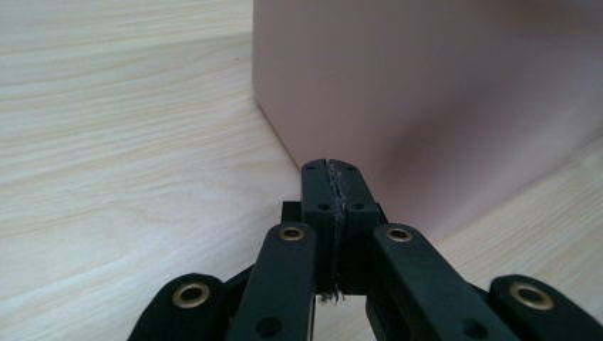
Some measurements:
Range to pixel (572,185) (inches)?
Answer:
approximately 8.3 in
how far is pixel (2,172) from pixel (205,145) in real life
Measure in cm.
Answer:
approximately 9.6 cm
